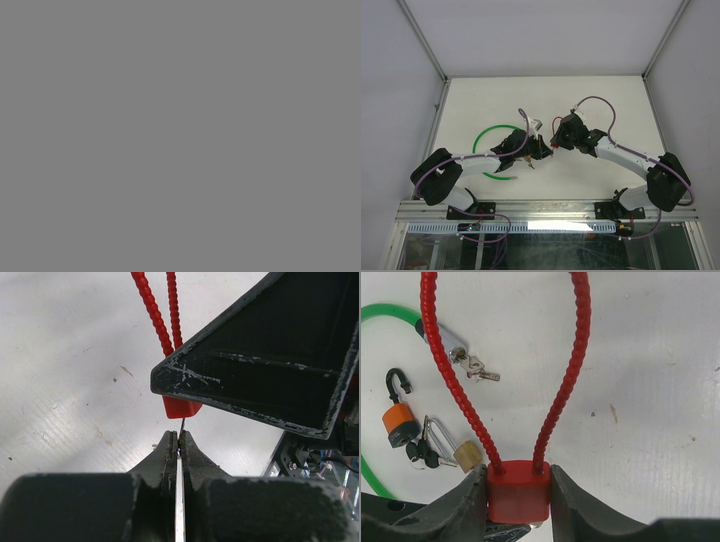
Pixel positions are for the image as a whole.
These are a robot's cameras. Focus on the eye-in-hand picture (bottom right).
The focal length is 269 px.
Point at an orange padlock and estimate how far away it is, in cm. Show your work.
Position in the image: (399, 424)
Opposite edges: (389, 370), (405, 444)
Span in pixels = sqrt((405 - 389)**2 + (444 - 370)**2) = 76 px
True span ~ 9.2 cm
Distance = focal length * true span / span in pixels = 269 * 9.2 / 76 = 32.6 cm
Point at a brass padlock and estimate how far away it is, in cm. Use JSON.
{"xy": [466, 455], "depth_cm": 28.5}
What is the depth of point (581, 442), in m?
0.229
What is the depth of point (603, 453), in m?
0.222
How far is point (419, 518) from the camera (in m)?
0.076
